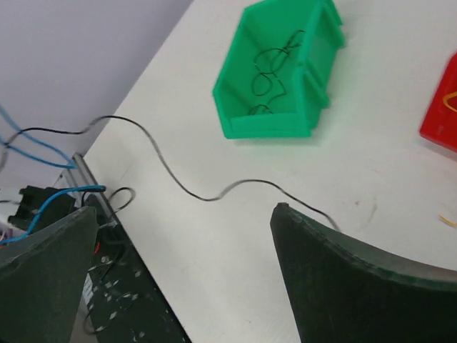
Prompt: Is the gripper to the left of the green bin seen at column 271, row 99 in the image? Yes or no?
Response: yes

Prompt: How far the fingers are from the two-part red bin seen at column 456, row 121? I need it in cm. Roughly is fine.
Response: 23 centimeters

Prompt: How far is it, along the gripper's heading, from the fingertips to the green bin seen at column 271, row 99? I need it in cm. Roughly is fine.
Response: 26 centimeters

